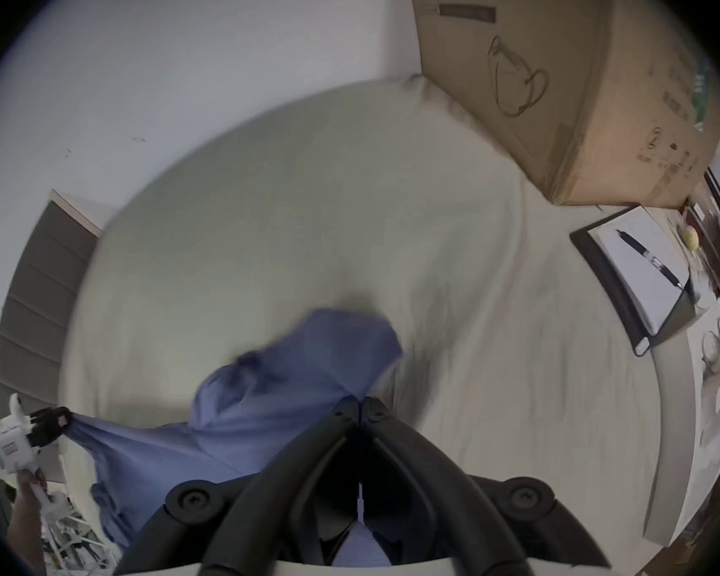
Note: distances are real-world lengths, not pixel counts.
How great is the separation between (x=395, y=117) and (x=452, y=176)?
0.683 ft

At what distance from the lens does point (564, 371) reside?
0.510 feet

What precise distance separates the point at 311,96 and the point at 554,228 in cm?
68.7

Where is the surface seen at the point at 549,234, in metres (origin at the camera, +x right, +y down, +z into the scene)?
(0.217, -0.064, 0.216)

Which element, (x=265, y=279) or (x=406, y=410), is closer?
(x=406, y=410)

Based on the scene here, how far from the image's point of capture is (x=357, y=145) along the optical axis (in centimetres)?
34.7

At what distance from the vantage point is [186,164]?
0.561m

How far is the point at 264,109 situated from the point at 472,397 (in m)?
0.836

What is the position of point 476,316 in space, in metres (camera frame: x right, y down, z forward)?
(0.103, 0.024, 0.196)

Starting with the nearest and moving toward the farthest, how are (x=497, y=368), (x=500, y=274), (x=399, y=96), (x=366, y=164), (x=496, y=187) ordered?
(x=497, y=368) < (x=500, y=274) < (x=496, y=187) < (x=366, y=164) < (x=399, y=96)

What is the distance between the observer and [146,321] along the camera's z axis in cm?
29.3

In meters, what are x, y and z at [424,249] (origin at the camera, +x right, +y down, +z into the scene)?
(0.065, -0.040, 0.237)

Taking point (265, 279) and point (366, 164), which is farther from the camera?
point (366, 164)

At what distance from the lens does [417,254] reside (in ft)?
0.774

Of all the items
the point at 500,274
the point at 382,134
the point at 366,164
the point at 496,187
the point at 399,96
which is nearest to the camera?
the point at 500,274

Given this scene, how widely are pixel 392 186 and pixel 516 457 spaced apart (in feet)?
1.051

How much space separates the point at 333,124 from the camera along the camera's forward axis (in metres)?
0.406

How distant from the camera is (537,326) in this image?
17.9 centimetres

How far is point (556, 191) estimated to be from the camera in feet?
0.729

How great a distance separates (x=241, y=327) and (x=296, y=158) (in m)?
0.298

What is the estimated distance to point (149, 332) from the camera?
0.918 feet

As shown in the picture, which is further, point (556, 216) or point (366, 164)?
point (366, 164)

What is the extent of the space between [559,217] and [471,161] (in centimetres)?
14.2
